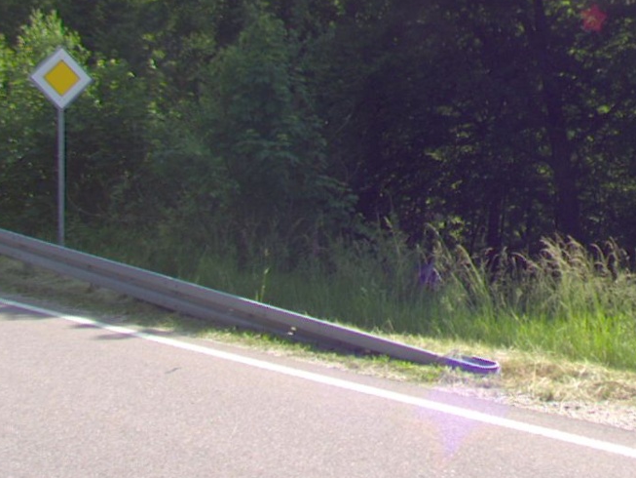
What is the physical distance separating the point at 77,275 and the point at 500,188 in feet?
47.5

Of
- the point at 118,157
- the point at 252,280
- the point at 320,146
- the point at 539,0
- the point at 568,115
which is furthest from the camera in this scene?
the point at 568,115

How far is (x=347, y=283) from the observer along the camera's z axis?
12837 mm

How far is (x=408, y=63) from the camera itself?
1880 cm

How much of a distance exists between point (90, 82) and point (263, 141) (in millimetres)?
2534

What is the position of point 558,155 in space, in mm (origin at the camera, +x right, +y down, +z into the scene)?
(7615, -2519, 29961)

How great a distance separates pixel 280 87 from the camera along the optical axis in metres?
14.4

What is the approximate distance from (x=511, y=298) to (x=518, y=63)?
8.30 metres

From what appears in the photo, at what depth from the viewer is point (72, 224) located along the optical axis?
1926 cm

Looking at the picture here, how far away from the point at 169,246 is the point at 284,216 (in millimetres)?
1721

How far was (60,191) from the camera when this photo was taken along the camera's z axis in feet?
64.0

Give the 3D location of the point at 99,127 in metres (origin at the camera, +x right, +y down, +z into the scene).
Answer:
(-4.05, -2.13, 19.58)

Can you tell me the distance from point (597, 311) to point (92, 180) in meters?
13.1

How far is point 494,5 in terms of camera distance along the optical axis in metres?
18.5

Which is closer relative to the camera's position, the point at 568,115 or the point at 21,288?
the point at 21,288

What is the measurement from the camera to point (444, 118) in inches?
1008

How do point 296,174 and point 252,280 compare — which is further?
point 296,174

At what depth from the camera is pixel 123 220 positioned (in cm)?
1754

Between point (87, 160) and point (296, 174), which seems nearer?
point (296, 174)

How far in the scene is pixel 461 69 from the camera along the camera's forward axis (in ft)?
63.2

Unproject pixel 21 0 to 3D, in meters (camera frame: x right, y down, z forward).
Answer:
(-15.86, -12.83, 56.11)

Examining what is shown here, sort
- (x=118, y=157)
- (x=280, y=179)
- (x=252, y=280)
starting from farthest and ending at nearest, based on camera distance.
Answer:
(x=118, y=157) > (x=280, y=179) > (x=252, y=280)

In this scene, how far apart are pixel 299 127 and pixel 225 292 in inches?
124
